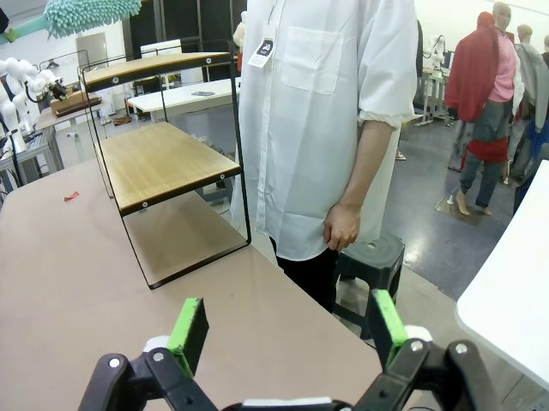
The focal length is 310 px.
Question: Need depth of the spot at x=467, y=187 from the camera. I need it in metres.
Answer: Around 1.931 m.

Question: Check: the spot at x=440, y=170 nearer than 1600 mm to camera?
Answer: no

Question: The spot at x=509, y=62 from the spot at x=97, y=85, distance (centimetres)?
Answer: Close to 221.5 cm.

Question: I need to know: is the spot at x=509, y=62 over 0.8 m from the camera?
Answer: yes

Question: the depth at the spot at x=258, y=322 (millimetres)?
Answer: About 435 mm from the camera.

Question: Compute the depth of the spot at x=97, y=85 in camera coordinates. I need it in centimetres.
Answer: I'd estimate 30.7 cm.

